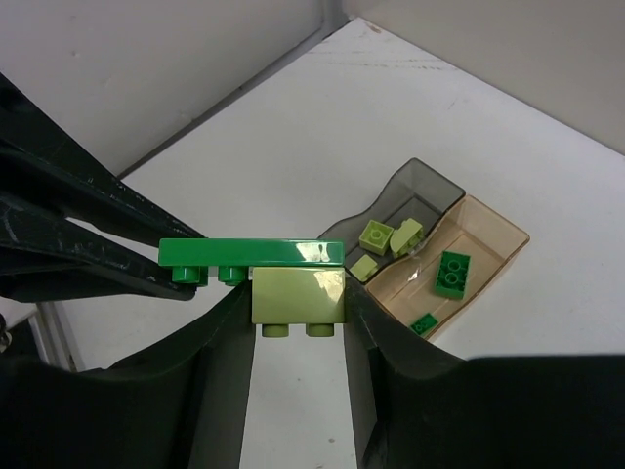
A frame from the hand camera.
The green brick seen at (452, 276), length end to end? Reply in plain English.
Around 5cm, longest side.
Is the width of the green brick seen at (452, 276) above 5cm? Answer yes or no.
no
